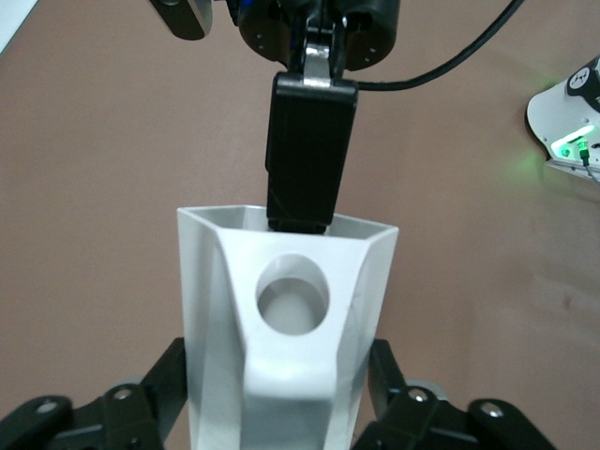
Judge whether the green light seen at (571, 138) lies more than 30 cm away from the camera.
Yes.
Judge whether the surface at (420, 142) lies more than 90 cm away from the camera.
No.
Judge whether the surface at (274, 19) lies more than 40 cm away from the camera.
No.
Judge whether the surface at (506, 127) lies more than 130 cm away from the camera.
No.
